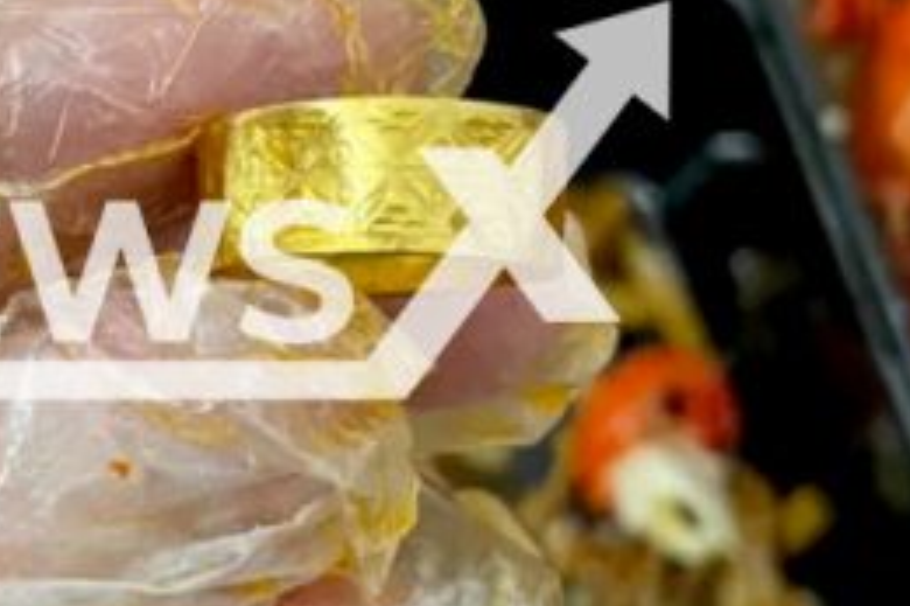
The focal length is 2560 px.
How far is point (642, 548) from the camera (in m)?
0.262
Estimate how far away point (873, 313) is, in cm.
23.9
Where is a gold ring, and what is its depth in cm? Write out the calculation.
Pixel: (358, 180)
Opposite edges: (201, 187), (561, 197)
Size in pixels = sqrt((561 - 201)**2 + (197 - 187)**2) = 360 px
Real size ~ 2.3 cm
Depth = focal length * real size / size in pixels = 2560 * 2.3 / 360 = 16.4 cm
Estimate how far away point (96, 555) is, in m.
0.166
